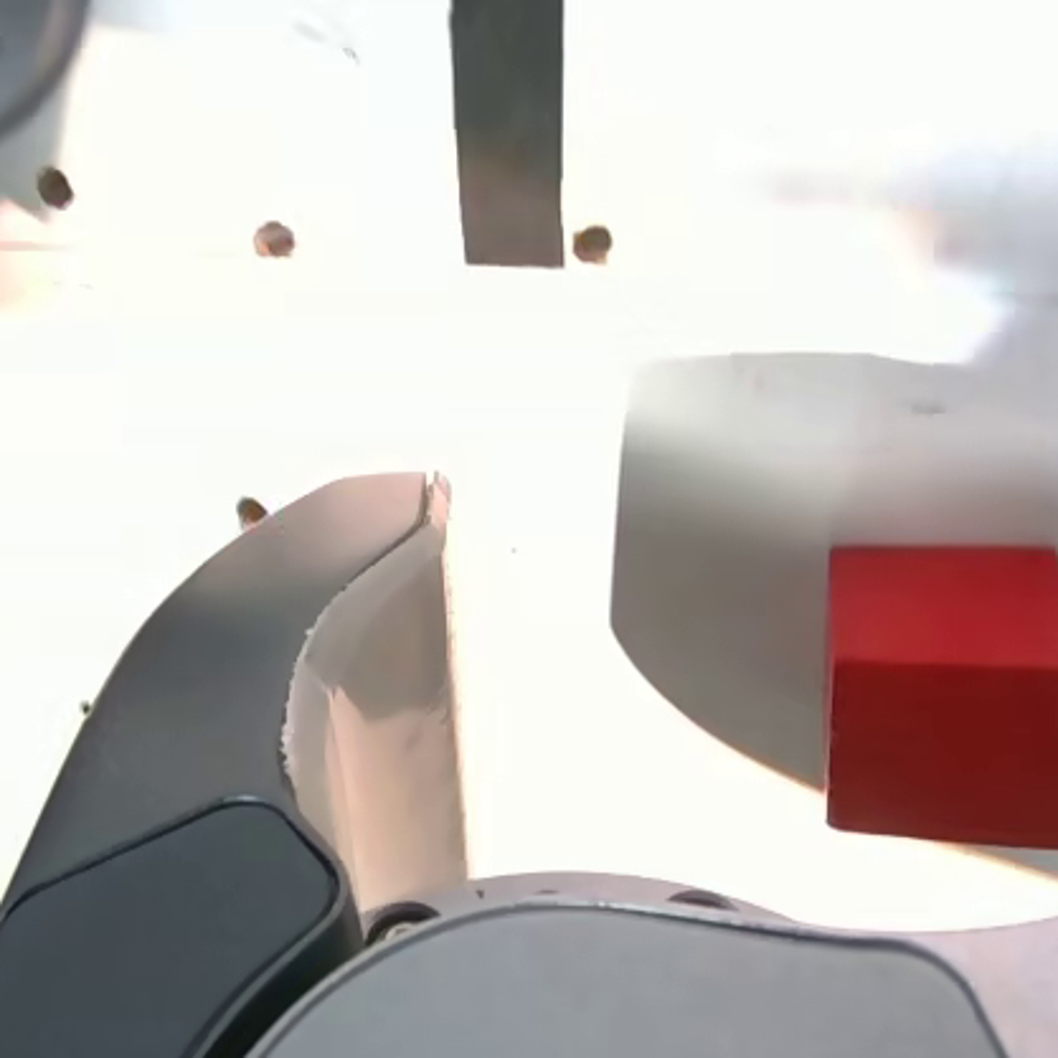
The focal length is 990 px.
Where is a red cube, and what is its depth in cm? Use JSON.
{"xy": [960, 693], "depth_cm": 16.4}
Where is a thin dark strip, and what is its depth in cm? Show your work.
Position in the image: (506, 117)
Opposite edges: (455, 117), (561, 117)
Span in pixels = 561 − 455 = 106 px
True span ≈ 1.9 cm
Distance = focal length × true span ÷ span in pixels = 990 × 1.9 ÷ 106 = 17.7 cm
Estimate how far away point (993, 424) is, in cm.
17.7
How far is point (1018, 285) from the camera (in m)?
0.16
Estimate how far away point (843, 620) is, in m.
0.18
